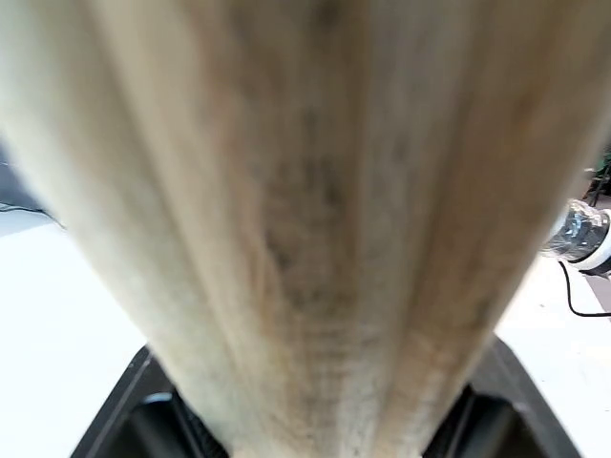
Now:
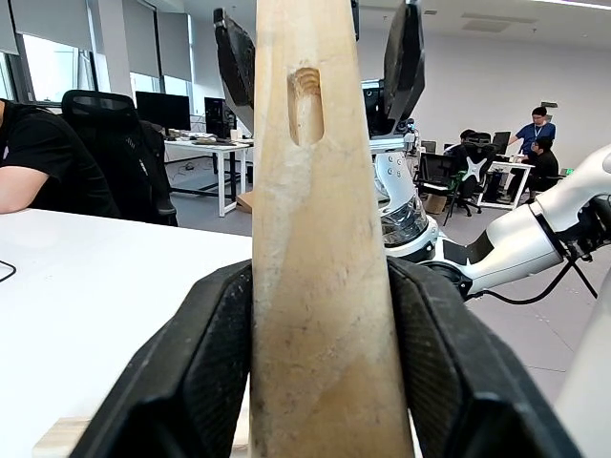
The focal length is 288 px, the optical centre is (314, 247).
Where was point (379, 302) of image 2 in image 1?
moved
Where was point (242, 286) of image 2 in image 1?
on the gripper
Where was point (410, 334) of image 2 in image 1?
on the gripper
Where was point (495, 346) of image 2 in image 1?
on the gripper
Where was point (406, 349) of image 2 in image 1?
on the gripper
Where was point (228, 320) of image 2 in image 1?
on the gripper
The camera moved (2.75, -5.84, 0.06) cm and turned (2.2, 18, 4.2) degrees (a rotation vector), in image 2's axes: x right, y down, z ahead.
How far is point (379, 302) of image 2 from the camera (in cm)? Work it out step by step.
Same point in image 1: it moved, so can't triangulate
Depth by eye ≈ 7.4 cm
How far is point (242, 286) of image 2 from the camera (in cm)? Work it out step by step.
Same point in image 1: it moves with the camera, so can't triangulate
Depth by eye ≈ 7.4 cm
